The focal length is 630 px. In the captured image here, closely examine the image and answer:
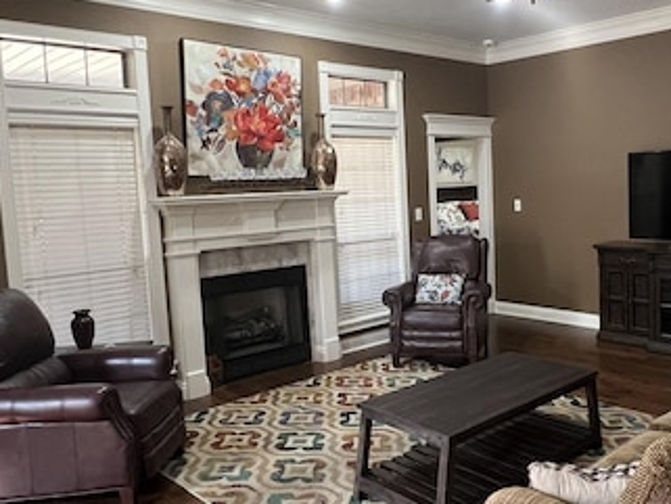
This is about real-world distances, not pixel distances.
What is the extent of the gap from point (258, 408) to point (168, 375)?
845 millimetres

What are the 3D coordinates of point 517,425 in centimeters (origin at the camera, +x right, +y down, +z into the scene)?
(106, 100, 354)

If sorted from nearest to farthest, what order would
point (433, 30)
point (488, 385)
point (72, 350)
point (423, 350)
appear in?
point (488, 385), point (72, 350), point (423, 350), point (433, 30)

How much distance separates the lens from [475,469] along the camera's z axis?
9.97ft

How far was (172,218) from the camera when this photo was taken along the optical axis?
16.0 feet

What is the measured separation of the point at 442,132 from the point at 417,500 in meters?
4.50

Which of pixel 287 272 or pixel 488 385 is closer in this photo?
pixel 488 385

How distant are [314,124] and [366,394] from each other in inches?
95.0

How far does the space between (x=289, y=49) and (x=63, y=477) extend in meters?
3.67

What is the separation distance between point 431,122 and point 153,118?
280cm

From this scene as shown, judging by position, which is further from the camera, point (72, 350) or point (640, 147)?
point (640, 147)

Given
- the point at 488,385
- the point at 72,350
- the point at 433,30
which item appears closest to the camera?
the point at 488,385

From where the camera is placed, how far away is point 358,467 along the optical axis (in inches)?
122

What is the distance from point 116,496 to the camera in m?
3.48

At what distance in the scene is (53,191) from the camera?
4612mm

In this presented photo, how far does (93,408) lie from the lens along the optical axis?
322 cm

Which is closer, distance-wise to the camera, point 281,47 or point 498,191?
point 281,47

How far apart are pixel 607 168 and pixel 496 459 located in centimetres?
377

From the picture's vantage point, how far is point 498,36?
6.27 metres

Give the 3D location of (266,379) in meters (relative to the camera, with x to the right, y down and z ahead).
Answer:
(-0.50, 1.00, 5.20)

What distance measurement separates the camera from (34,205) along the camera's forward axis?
4560mm

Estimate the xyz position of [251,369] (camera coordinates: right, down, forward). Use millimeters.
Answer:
(-631, 942, 5347)

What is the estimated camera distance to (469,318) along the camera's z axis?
193 inches
